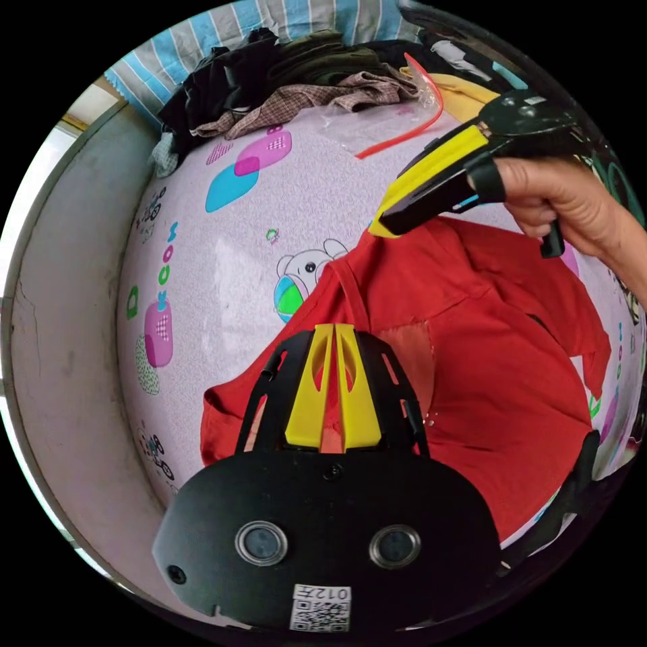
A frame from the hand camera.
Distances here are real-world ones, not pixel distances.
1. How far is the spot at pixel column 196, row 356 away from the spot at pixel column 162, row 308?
~13.0 centimetres
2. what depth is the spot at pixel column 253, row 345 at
~20.9 centimetres
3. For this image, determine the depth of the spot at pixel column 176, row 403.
~24.2 centimetres
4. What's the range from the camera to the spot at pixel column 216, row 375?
~22.1 centimetres
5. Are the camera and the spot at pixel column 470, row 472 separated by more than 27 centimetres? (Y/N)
N
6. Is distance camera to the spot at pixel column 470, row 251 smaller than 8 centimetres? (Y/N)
N
